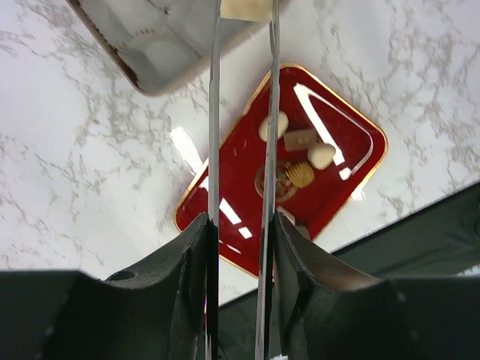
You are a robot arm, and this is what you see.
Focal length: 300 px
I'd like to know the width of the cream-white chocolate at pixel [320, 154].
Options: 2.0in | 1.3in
1.3in
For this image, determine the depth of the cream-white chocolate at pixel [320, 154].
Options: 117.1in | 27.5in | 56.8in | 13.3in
13.3in
